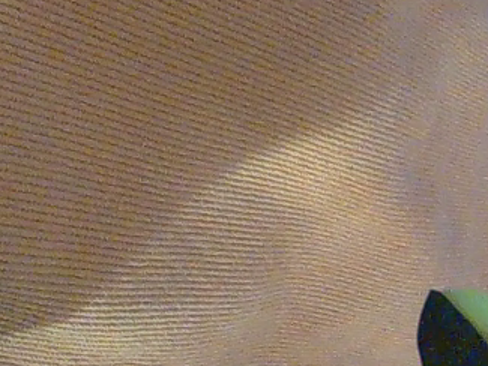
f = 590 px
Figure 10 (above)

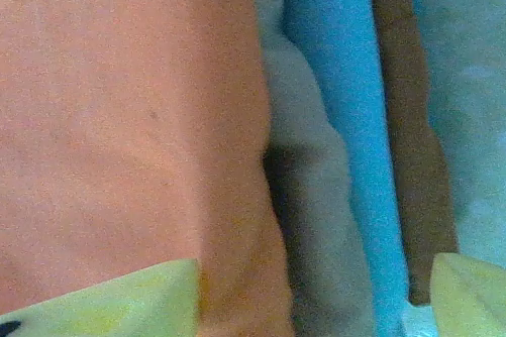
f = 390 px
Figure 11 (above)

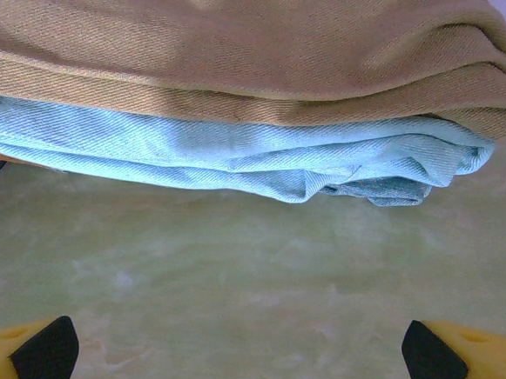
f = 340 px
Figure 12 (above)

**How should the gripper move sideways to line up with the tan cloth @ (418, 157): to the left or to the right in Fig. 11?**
right

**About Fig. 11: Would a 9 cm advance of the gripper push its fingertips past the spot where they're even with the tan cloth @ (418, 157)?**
yes

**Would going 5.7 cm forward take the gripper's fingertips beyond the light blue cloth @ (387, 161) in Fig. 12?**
no

